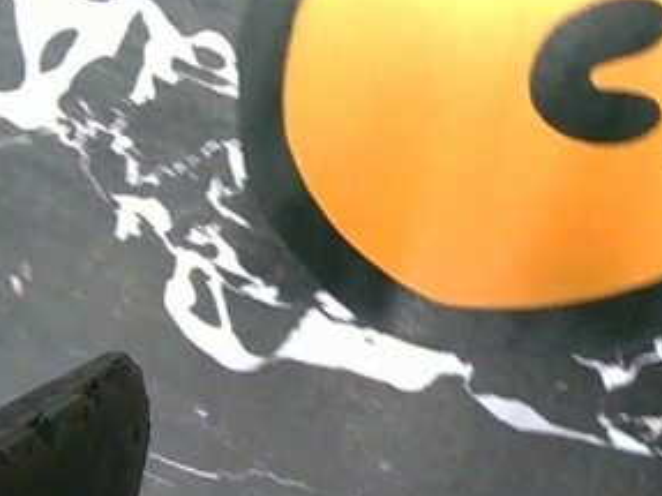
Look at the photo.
[request] Roughly how much farther back than the surface at (130, 88) is the surface at (33, 367)?
A. 1.3 centimeters B. 2.6 centimeters
[reply] B
[request] Say the depth of the surface at (647, 305).
A. 7.5 centimeters B. 14.6 centimeters C. 28.1 centimeters
[reply] B
[request] Depth to the surface at (563, 365), please.
A. 33.1 centimeters B. 15.3 centimeters C. 154.5 centimeters D. 71.5 centimeters
[reply] B
[request] Measured from the camera, is the surface at (485, 118) farther than the surface at (192, 236)?
A. Yes B. No
[reply] B
